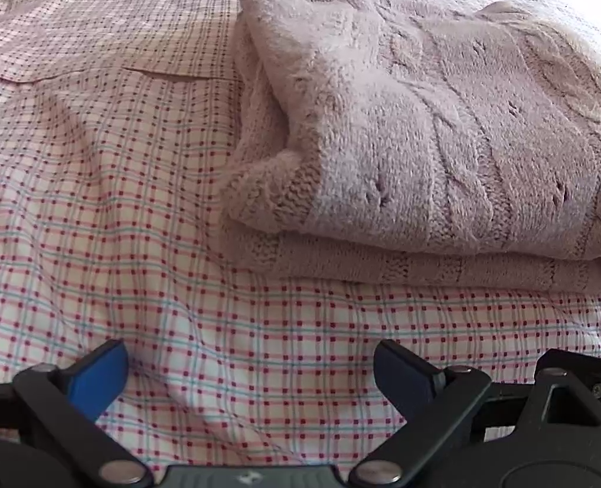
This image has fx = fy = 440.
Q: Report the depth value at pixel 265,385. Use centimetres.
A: 13.9 centimeters
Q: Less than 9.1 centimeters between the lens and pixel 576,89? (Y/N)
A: N
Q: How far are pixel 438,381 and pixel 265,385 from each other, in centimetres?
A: 6.2 centimeters
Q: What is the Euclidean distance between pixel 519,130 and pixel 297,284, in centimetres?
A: 10.4 centimeters
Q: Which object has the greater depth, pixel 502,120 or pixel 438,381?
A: pixel 502,120
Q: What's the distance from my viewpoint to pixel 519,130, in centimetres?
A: 15.3 centimeters
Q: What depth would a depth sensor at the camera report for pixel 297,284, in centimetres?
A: 15.9 centimeters
